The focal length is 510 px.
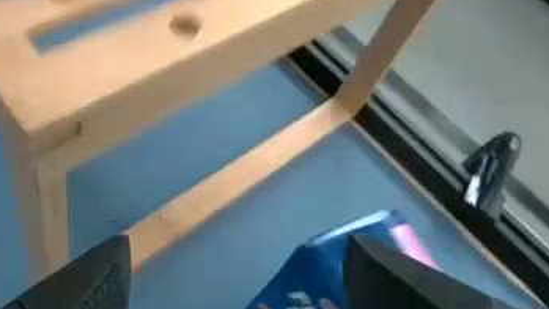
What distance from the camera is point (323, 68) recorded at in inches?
15.37

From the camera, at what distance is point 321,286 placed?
186 mm

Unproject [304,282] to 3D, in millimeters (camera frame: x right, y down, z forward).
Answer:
(11, 48, 194)

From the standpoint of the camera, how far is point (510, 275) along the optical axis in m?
0.358

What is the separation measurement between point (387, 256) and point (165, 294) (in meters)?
0.198

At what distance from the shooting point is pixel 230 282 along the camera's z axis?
0.286 metres

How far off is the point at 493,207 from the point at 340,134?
111 mm

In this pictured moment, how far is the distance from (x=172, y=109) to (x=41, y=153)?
0.044m

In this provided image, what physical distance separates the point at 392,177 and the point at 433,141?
42 mm

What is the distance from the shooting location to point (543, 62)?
2.125 m

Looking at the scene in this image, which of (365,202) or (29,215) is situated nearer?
(29,215)

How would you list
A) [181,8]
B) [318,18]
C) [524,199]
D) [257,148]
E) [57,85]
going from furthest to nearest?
[524,199], [257,148], [318,18], [181,8], [57,85]

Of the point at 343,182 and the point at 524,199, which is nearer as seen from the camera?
the point at 343,182

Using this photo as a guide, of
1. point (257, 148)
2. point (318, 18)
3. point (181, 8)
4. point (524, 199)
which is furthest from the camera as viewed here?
point (524, 199)

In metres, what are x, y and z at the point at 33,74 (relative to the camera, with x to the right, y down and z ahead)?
(-0.059, -0.020, 0.119)

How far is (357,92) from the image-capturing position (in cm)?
35.8

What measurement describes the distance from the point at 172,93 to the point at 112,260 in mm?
70

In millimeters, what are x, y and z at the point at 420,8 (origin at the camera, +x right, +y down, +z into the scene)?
(80, -80, 300)

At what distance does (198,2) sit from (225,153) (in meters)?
0.190

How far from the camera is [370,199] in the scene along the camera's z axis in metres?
0.353

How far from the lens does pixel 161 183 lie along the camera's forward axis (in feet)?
1.003

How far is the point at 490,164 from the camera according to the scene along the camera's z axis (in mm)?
374

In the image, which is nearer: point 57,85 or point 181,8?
point 57,85
